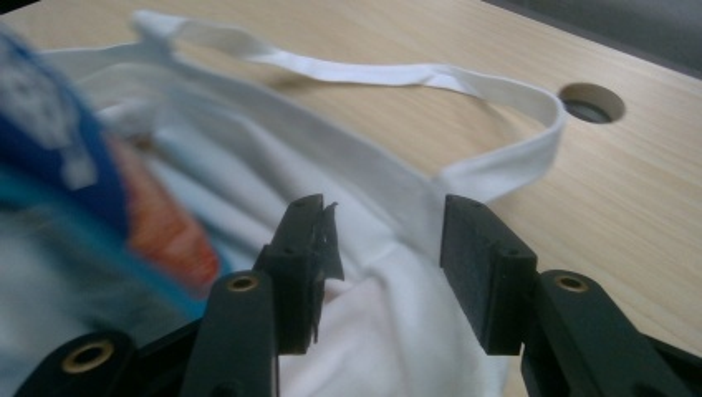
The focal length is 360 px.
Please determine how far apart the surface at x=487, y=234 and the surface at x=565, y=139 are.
23.1 centimeters
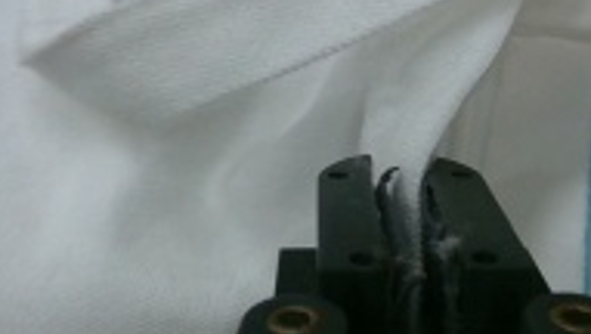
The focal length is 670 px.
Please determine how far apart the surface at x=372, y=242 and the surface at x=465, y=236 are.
1.2 centimeters
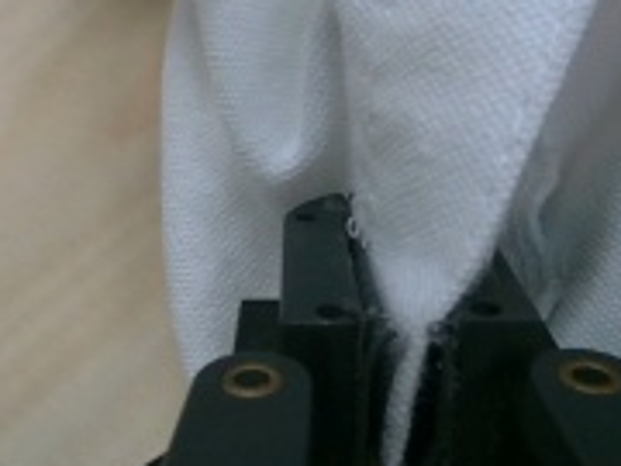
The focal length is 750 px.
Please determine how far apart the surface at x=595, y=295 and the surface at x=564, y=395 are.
3.3 centimeters
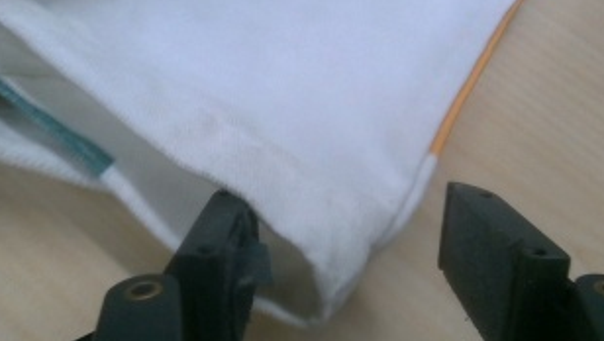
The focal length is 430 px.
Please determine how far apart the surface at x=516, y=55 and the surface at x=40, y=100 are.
20.6 centimeters
